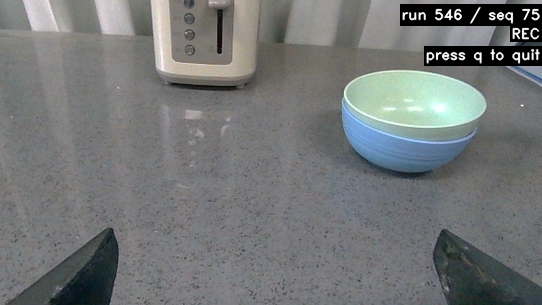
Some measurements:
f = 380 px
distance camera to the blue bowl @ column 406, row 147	35 centimeters
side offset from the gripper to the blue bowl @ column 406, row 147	Right by 15 centimeters
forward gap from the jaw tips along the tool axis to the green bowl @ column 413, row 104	34 centimeters
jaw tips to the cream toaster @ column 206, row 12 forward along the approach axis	44 centimeters
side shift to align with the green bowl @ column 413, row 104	Right by 20 centimeters
